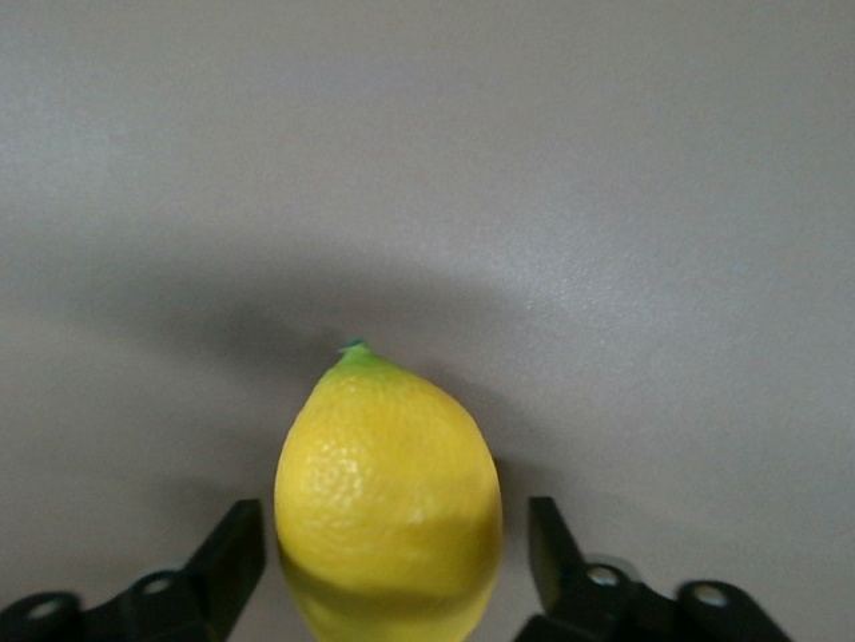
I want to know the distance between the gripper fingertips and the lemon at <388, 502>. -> Around 5 cm, I'd say.
